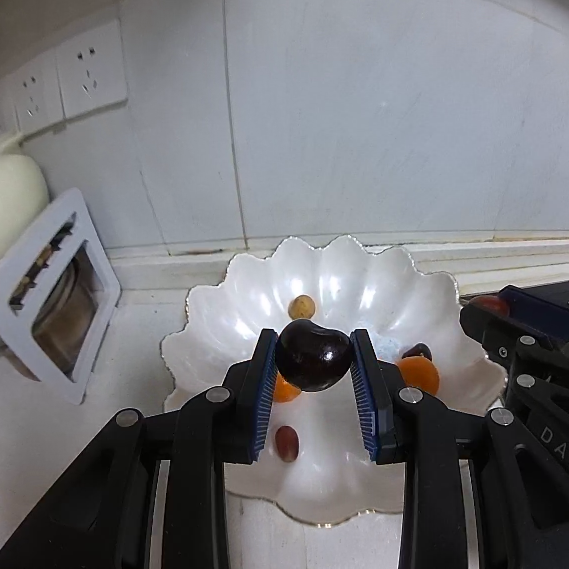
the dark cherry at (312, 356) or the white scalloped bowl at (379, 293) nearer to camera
the dark cherry

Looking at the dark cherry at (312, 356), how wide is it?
approximately 2.8 centimetres

